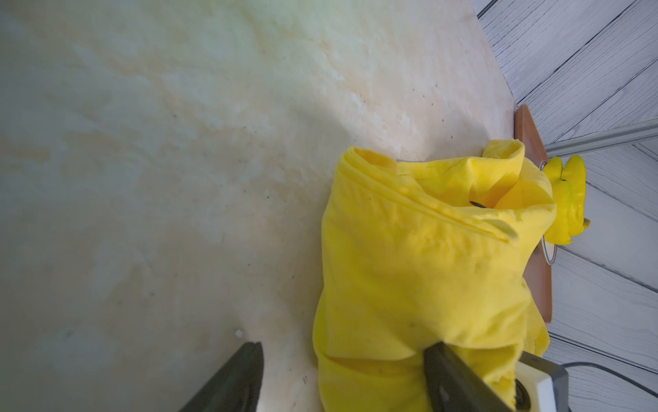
Q: Where is the shorts seen at (427, 267) relative to my fingertips, in my own frame in cm?
A: Right 3.5 cm, up 3.3 cm, forward 0.4 cm.
